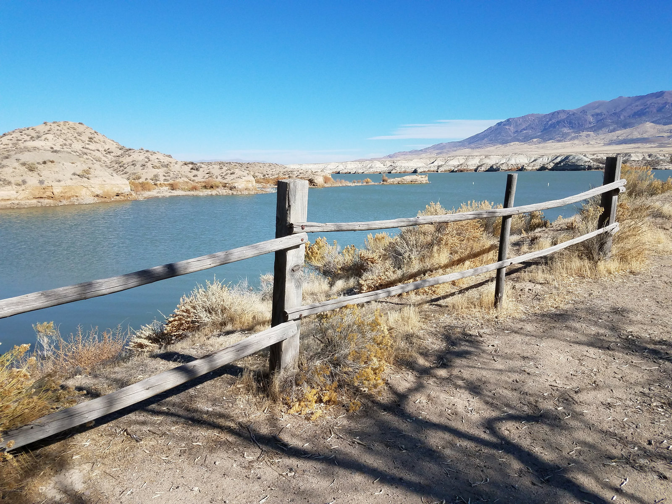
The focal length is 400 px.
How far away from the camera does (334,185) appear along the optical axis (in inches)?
1972

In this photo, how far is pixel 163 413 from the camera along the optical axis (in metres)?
3.09

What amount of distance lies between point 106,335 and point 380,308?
13.9 feet

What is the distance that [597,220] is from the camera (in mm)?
7418

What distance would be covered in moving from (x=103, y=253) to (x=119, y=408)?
495 inches

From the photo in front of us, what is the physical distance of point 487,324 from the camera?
4879 mm

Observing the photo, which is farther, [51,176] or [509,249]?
[51,176]

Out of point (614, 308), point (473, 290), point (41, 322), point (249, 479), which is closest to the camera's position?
point (249, 479)

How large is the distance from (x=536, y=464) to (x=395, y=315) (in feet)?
8.44

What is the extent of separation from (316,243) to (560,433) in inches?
284

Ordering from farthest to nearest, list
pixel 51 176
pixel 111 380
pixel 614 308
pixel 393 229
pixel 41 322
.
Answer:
pixel 51 176
pixel 393 229
pixel 41 322
pixel 614 308
pixel 111 380

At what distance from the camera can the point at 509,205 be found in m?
5.50

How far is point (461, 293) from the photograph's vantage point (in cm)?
601

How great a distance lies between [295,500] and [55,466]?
148cm

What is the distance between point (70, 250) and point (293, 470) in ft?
46.8

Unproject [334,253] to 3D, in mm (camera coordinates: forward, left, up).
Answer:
(9781, 26, -26)

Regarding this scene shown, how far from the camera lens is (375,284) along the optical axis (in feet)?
23.6

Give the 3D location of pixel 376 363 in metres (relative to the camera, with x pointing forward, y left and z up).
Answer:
(3.58, -0.37, -1.01)

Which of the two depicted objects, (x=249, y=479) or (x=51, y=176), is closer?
(x=249, y=479)

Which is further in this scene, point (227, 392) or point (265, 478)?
point (227, 392)

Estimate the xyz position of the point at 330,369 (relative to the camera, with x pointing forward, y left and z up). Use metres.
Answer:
(3.46, 0.05, -1.03)

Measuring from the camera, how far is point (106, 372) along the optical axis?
4.01m

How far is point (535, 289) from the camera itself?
6020mm
